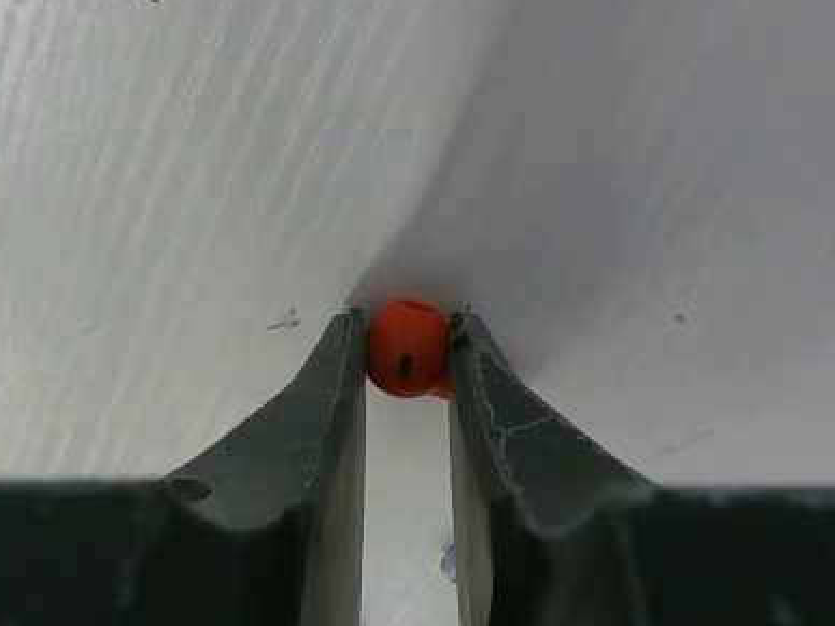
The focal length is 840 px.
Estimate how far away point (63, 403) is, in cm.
16.0
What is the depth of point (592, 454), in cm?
8.6
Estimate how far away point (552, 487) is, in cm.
7.5
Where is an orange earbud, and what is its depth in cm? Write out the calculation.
Position in the image: (405, 340)
Endpoints: (407, 300), (407, 396)
Apparent size = 396 - 300 = 96 px
Real size ≈ 1.7 cm
Depth = focal length · real size / apparent size = 840 · 1.7 / 96 = 14.9 cm
